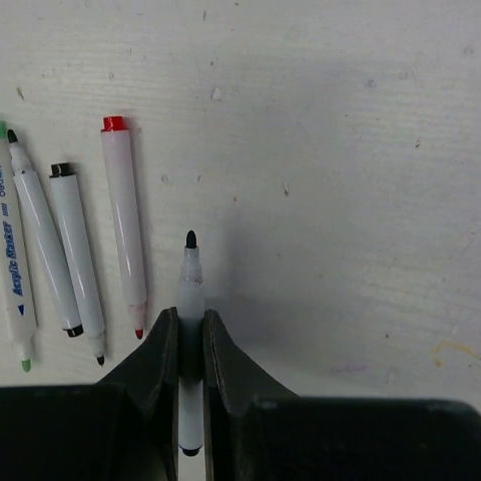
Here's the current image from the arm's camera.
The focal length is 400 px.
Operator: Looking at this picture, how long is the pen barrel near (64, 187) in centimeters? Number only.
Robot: 6.8
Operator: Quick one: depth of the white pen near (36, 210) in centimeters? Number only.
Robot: 15.6
